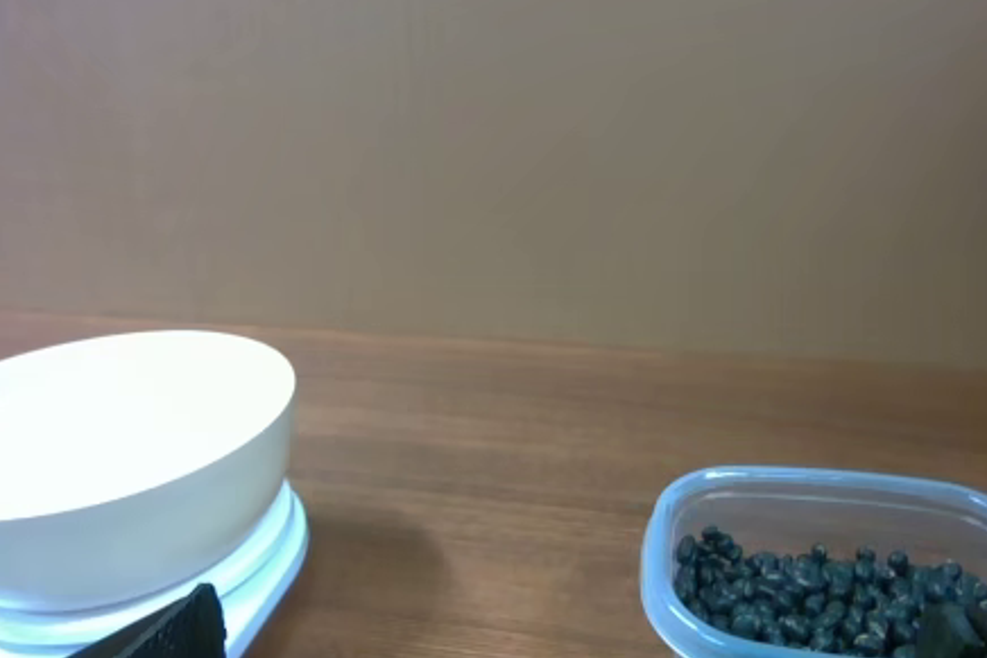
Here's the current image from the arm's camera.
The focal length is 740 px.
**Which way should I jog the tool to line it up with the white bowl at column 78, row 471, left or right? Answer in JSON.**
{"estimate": "left"}

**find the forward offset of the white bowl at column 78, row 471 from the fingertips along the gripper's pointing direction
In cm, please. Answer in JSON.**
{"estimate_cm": 24.3}

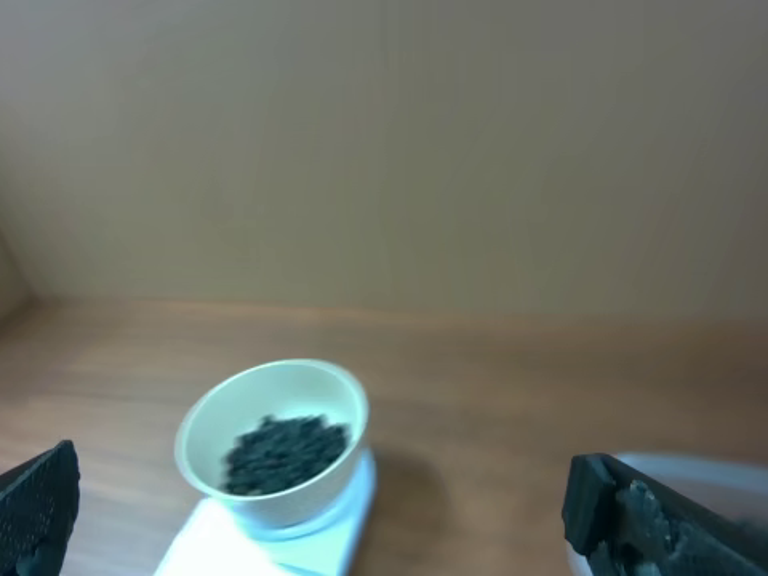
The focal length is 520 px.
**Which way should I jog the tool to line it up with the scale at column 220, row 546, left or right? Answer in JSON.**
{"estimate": "left"}

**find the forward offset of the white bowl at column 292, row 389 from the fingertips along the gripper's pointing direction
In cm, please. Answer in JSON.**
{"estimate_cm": 37.0}

